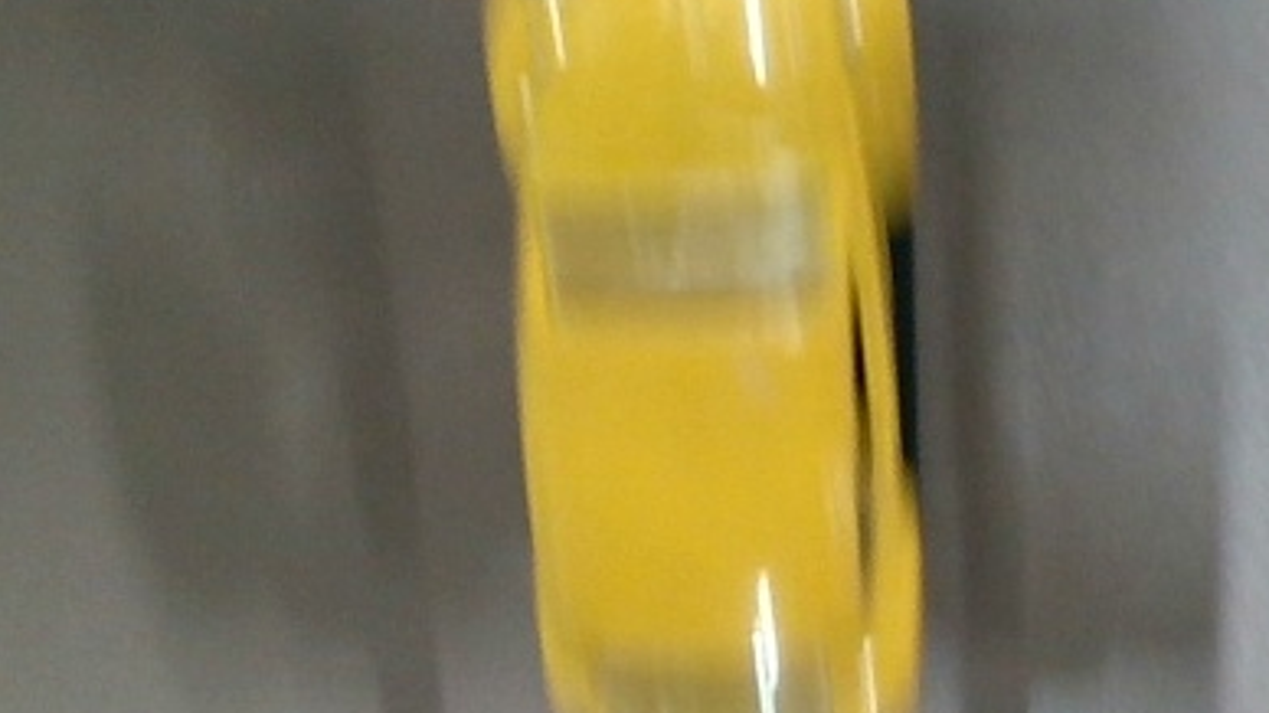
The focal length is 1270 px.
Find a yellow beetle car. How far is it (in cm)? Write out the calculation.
Position in the image: (698, 27)
Endpoints: (520, 366), (898, 331)
Span in the image = √((898 - 520)² + (366 - 331)²) = 380 px
Actual span ≈ 3.9 cm
Distance = focal length · actual span / span in the image = 1270 · 3.9 / 380 = 13.0 cm
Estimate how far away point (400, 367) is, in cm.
16.1
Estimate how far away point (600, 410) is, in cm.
12.9
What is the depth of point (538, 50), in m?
0.125
